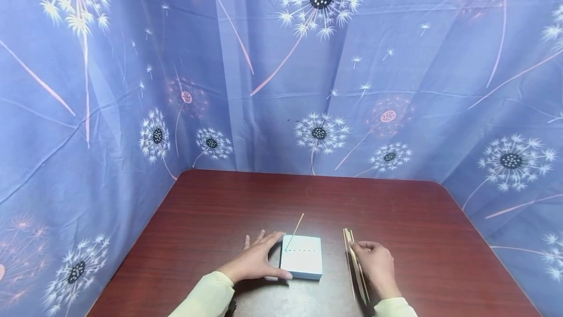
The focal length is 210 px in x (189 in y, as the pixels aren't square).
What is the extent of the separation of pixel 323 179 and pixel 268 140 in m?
0.291

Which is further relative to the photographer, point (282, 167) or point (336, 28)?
point (282, 167)

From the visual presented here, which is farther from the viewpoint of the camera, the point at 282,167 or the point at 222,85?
the point at 282,167

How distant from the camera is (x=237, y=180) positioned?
791mm

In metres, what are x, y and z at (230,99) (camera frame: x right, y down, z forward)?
(-0.137, -0.189, 0.599)

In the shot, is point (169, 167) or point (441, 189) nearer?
point (169, 167)

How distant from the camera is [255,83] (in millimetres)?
570

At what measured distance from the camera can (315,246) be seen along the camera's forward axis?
537mm

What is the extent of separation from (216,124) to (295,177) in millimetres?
366

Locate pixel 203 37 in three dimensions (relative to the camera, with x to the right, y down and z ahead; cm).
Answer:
(-18.2, -32.5, 50.7)

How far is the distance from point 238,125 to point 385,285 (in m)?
0.577

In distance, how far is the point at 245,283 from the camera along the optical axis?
1.698 feet

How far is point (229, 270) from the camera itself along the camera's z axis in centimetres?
43.0

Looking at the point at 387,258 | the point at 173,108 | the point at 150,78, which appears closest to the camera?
the point at 387,258

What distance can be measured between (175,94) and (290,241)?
0.587 m

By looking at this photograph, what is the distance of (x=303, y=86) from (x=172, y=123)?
447mm

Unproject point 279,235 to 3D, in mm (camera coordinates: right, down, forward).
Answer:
(2, 223, 549)

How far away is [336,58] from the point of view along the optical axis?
50.5 centimetres

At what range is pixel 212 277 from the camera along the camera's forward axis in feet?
1.361

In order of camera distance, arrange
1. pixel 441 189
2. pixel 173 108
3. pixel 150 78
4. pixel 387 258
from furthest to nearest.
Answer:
1. pixel 441 189
2. pixel 173 108
3. pixel 150 78
4. pixel 387 258

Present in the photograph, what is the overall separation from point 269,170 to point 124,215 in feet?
1.535

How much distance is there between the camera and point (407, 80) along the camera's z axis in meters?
0.548

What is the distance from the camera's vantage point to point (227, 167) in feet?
2.682
